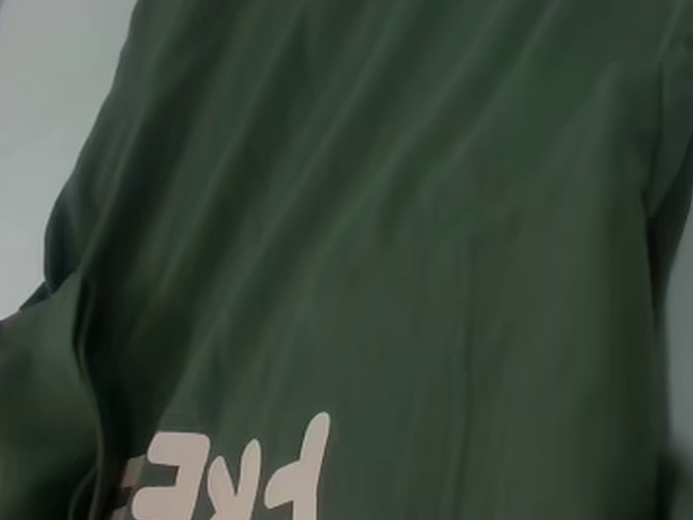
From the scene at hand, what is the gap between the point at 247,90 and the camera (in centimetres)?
53.0

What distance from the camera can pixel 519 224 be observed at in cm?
32.3

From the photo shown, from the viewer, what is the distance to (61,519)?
1.544 feet

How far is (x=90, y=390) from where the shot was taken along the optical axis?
1.571 feet

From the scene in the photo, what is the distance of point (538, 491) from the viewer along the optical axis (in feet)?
0.900

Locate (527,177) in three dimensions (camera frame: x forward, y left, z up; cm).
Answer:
(32.9, -5.1, 2.3)

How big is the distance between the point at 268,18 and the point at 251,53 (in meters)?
0.018

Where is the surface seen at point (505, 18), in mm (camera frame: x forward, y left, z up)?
(376, -51, 78)

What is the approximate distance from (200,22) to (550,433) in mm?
370

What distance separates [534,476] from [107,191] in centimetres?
38.5

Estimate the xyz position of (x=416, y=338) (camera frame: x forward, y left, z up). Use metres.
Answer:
(0.341, -0.020, -0.023)

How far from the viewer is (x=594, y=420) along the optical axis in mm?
271

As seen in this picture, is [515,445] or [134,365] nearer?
[515,445]

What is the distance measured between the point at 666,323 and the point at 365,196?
152 millimetres

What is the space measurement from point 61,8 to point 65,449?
1.765ft

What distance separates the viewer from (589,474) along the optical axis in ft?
0.866

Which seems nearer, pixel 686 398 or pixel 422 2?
pixel 686 398

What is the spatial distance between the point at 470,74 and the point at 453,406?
0.396ft

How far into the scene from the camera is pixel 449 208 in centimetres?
35.7

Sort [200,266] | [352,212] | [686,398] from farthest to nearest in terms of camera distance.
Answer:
[200,266] → [352,212] → [686,398]

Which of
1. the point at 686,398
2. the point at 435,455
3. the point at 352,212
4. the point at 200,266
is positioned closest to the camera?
the point at 686,398

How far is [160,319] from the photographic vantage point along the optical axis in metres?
0.487

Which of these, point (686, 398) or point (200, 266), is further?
point (200, 266)
